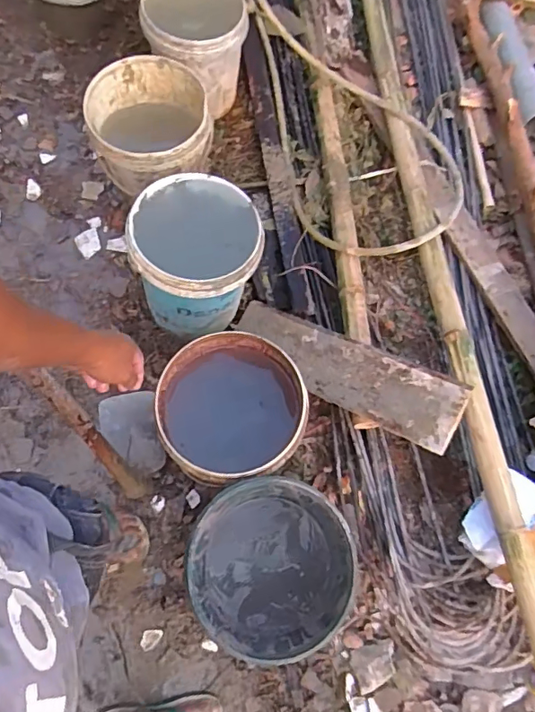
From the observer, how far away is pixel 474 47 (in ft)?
5.835

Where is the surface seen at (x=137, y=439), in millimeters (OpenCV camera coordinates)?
(-335, 217, 1312)

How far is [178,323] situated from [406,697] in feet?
3.395

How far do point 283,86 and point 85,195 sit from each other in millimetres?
774

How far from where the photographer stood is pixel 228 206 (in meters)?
1.237

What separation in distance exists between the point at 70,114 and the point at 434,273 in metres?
1.270

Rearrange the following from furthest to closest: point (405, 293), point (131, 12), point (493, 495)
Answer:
point (131, 12) → point (405, 293) → point (493, 495)

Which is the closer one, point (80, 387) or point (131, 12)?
point (80, 387)

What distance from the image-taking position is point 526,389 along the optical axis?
140.2cm

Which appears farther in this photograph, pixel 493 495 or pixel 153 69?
pixel 153 69

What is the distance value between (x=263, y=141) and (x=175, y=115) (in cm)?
28.9

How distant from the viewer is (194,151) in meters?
1.304

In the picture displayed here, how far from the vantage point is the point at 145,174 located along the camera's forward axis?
1300 mm

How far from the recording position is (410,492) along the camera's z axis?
1309 millimetres

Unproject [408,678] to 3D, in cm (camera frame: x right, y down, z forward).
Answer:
(32.1, 73.4, 115.4)

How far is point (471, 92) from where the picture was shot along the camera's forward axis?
1.727 meters

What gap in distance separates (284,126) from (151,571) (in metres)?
1.388

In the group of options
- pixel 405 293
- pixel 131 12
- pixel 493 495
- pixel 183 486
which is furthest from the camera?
pixel 131 12

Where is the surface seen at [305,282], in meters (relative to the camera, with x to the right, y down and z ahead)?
(0.105, -0.203, 1.394)

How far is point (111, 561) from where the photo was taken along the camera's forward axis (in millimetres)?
1207

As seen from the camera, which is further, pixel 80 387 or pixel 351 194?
pixel 351 194

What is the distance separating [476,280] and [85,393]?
1121 mm

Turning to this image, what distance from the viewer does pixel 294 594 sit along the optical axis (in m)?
1.062
